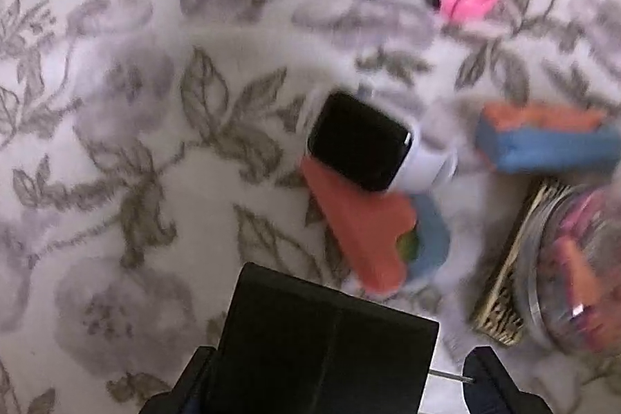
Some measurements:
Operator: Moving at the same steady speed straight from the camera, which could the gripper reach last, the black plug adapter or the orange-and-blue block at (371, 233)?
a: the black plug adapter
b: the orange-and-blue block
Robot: b
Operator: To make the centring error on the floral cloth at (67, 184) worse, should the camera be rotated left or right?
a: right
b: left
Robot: a
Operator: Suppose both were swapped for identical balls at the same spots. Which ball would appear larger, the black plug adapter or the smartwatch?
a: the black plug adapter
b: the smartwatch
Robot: a
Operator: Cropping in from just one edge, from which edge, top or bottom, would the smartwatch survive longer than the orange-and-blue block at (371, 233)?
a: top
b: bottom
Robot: b
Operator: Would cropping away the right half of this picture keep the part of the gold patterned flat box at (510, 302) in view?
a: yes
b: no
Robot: b
